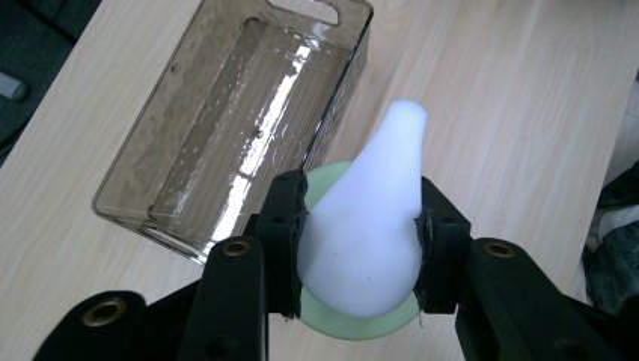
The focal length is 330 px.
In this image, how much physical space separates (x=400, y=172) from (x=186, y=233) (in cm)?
29.5

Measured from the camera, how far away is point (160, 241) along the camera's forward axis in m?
0.267

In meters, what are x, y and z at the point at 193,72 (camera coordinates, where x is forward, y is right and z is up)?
(0.324, -0.124, 0.107)

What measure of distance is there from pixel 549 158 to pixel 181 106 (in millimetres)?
367

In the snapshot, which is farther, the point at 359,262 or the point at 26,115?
the point at 26,115

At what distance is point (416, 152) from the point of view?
0.102 m

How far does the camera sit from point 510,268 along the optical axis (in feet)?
0.212

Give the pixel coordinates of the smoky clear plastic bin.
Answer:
(226, 127)

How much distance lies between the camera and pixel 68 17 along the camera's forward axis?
1.130 metres

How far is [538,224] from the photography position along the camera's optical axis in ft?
1.001

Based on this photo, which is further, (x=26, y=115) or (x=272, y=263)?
(x=26, y=115)

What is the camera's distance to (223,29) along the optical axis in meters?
0.341

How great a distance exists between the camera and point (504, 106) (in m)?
0.330

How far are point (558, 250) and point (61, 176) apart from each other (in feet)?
1.707

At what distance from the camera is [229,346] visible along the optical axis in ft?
0.156

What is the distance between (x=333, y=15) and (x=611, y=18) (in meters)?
0.290

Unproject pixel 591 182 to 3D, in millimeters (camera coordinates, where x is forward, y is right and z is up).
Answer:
(308, 261, -3)
